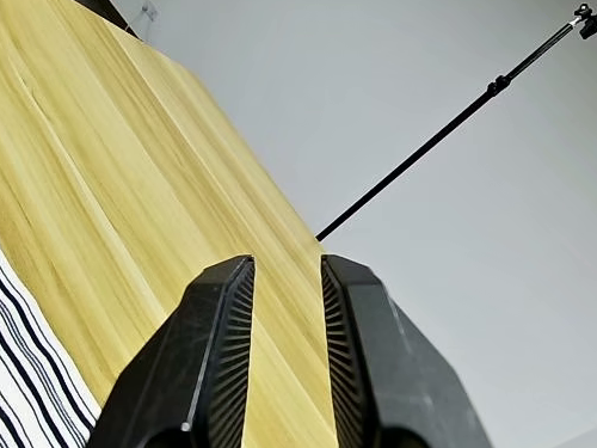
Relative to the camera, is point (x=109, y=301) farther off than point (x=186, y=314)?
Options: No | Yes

Yes

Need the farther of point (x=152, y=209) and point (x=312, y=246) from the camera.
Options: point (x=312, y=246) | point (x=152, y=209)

point (x=312, y=246)

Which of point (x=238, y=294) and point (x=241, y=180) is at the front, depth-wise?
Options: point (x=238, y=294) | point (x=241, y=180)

point (x=238, y=294)

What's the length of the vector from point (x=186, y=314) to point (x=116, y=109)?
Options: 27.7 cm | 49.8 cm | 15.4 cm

49.8 cm

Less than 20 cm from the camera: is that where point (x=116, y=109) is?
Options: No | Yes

No

